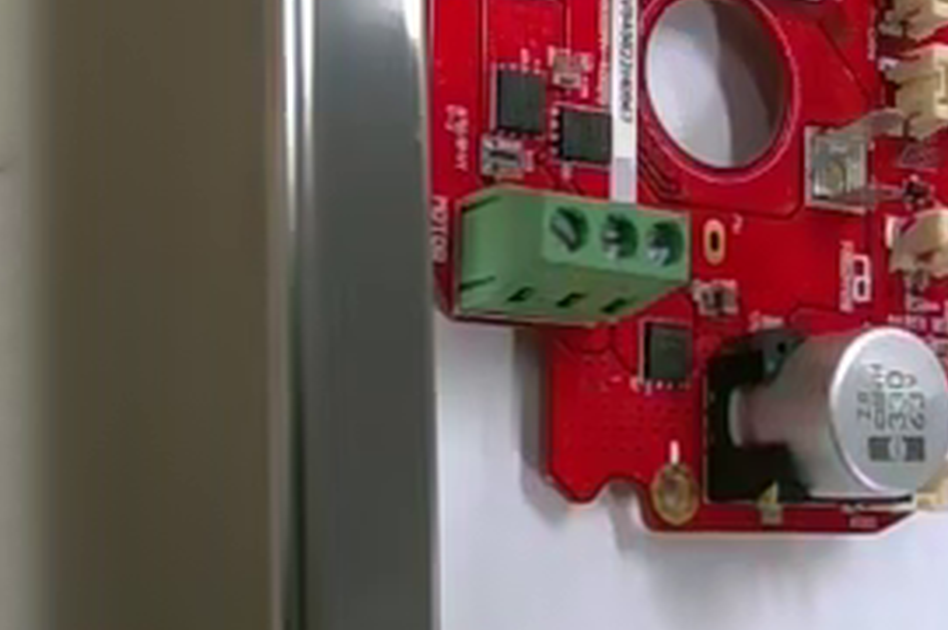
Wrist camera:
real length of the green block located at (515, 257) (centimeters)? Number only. 2.1
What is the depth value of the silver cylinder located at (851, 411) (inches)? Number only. 5.1
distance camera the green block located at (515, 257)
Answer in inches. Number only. 4.7
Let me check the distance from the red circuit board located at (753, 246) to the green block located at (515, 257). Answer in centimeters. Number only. 3.7
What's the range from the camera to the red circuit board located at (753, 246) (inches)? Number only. 5.7
